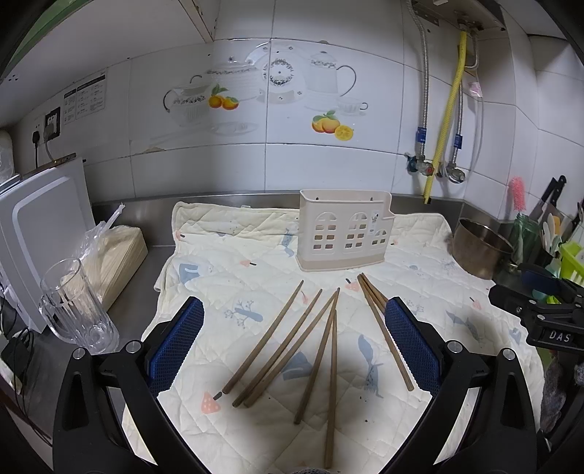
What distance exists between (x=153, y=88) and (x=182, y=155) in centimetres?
18.4

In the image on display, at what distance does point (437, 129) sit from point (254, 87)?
49.1cm

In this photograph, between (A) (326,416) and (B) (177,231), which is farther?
(B) (177,231)

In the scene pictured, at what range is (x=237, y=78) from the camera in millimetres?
378

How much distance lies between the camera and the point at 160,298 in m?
0.312

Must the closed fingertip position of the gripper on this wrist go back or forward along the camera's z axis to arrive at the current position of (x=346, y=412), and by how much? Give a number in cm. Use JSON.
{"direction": "forward", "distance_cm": 5.7}

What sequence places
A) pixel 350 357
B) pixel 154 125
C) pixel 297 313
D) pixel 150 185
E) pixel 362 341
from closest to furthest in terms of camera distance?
pixel 350 357 → pixel 362 341 → pixel 297 313 → pixel 154 125 → pixel 150 185

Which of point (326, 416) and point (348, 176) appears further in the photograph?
point (348, 176)

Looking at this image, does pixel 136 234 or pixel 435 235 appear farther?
pixel 435 235

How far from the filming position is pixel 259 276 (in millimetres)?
405

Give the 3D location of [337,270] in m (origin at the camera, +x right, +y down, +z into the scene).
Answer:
(0.086, 0.068, 0.434)

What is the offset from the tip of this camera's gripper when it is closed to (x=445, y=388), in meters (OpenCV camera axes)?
(0.046, 0.011, -0.086)

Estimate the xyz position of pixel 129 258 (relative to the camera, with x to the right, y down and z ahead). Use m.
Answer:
(-0.336, 0.046, 0.368)

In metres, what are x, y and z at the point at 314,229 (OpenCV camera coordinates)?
(0.036, -0.010, 0.393)

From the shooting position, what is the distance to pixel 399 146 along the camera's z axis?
19.81 inches

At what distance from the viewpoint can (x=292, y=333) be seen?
0.295 metres

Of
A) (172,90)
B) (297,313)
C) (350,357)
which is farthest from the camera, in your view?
(172,90)

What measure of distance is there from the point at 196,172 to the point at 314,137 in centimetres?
27.6

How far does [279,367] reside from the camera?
0.245m

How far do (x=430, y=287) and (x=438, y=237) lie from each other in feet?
0.866

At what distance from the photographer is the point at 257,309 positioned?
331 millimetres

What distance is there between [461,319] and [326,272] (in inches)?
11.07

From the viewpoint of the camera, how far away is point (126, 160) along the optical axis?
0.407 meters

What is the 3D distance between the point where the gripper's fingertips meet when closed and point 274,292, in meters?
0.251

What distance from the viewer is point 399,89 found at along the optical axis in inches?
16.94

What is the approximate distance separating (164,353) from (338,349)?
0.257m

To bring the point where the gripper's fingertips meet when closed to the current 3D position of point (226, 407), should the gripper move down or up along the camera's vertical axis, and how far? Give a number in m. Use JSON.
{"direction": "down", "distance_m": 0.154}
